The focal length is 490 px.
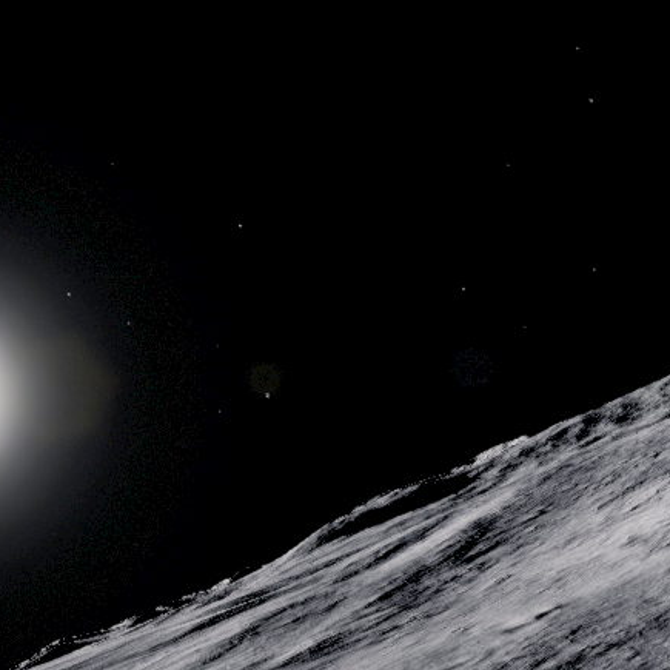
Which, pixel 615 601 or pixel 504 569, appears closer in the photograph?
pixel 615 601

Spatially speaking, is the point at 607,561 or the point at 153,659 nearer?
the point at 607,561

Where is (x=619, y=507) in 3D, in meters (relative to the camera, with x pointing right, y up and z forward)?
(16.70, -10.36, 27.29)

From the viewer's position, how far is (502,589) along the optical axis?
20658 millimetres

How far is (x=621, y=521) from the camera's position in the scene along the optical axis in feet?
79.4

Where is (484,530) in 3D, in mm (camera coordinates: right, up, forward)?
(11918, -15895, 37297)

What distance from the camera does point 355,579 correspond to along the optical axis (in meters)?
44.2

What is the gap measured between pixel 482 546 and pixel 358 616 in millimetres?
10602

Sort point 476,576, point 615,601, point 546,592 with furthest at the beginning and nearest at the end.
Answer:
point 476,576 → point 546,592 → point 615,601

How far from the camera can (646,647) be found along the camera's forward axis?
10184mm

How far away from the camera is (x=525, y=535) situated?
30.7 meters

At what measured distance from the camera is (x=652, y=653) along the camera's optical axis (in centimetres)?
982

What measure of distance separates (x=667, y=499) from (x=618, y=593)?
13.4 meters

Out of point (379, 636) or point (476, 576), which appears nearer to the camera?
point (379, 636)

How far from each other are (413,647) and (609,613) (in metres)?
7.19

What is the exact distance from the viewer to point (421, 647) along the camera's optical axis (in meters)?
16.5

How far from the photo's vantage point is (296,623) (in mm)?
32423

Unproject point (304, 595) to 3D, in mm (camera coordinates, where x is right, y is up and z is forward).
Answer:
(-2953, -26294, 46797)

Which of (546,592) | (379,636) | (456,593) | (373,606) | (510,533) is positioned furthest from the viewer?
(510,533)

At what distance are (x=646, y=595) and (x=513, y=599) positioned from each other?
6.01 m

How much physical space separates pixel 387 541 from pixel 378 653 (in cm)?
4962

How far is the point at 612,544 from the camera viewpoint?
20460 mm

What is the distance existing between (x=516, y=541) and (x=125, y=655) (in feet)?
156
